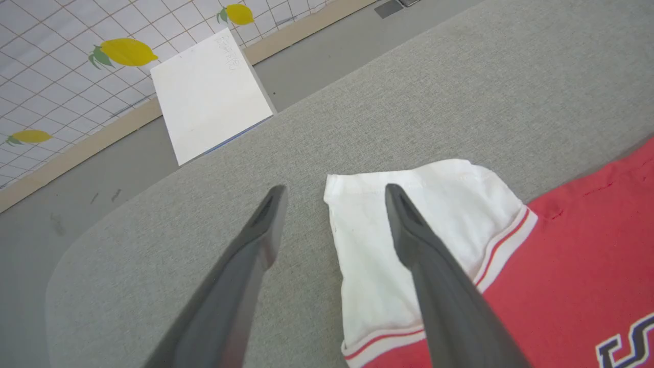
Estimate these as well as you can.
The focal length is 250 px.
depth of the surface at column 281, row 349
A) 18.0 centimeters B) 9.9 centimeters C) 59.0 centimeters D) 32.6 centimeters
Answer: A)
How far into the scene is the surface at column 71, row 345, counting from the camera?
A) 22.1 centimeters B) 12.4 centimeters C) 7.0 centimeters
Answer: A)
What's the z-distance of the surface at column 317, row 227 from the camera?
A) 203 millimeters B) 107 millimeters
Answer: A)
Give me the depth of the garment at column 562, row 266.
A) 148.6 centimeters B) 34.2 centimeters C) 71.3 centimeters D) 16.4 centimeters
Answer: D)
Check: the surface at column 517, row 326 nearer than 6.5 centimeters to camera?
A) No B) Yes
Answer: A)
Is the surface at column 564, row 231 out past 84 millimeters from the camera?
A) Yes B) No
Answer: A)
